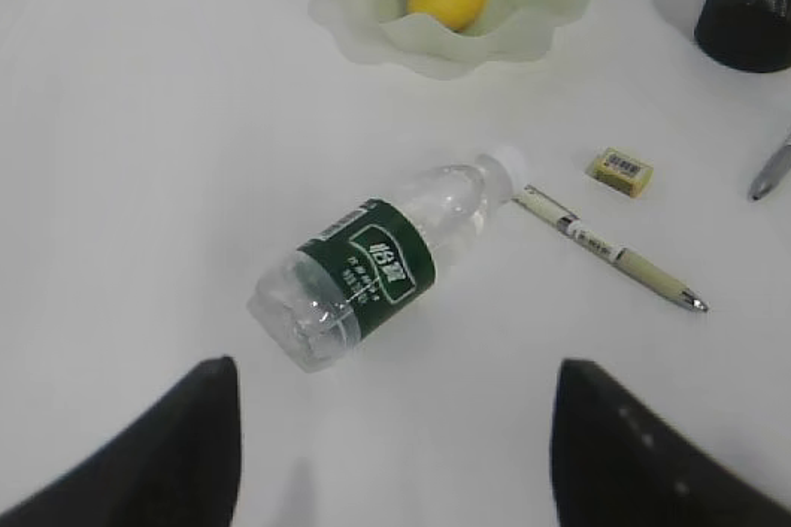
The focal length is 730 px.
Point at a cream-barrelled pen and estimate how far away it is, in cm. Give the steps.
Position in the image: (530, 197)
Edge pixels: (520, 192), (705, 311)
Span in the image = √((705 - 520)² + (311 - 192)²) = 220 px
Physical span ≈ 12.6 cm
Depth = focal length · physical span / span in the image = 730 · 12.6 / 220 = 41.8 cm
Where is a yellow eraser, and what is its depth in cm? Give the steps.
Position in the image: (612, 167)
Edge pixels: (595, 158), (646, 184)
Span in the image = √((646 - 595)² + (184 - 158)²) = 57 px
Physical span ≈ 3.5 cm
Depth = focal length · physical span / span in the image = 730 · 3.5 / 57 = 44.8 cm
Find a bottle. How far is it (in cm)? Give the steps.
Position in the image: (373, 260)
Edge pixels: (363, 204), (426, 287)
Span in the image = √((426 - 363)² + (287 - 204)²) = 104 px
Physical span ≈ 5.5 cm
Depth = focal length · physical span / span in the image = 730 · 5.5 / 104 = 38.6 cm
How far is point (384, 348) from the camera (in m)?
0.397
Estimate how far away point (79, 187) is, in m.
0.476
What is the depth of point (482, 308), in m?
0.414
